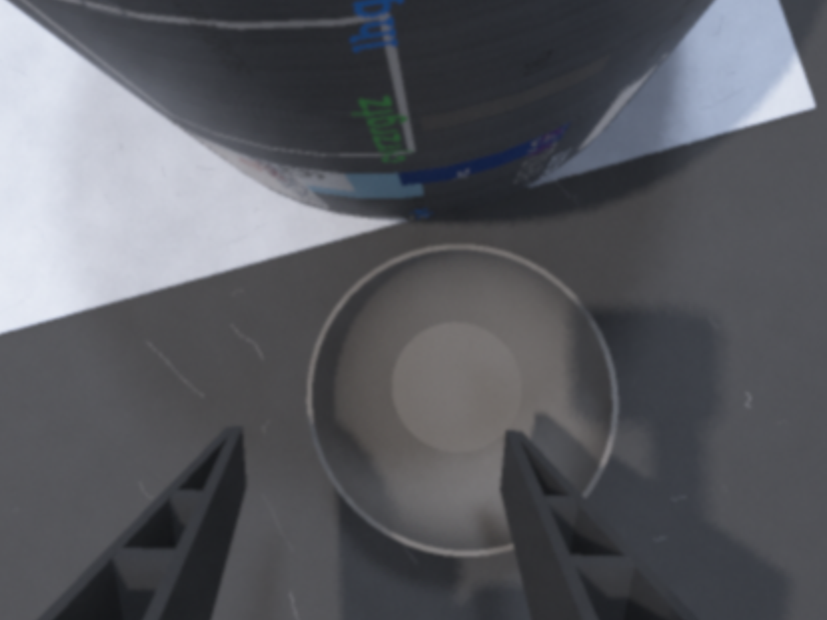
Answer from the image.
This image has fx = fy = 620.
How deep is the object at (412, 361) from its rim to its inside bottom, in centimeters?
About 4 centimetres

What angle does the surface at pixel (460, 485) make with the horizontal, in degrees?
About 45°

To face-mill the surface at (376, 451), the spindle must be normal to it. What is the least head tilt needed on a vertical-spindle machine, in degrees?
About 49°

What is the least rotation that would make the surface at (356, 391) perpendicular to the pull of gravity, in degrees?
About 49°

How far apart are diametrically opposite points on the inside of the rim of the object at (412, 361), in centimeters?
About 9 centimetres

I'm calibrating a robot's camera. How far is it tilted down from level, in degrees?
About 86°

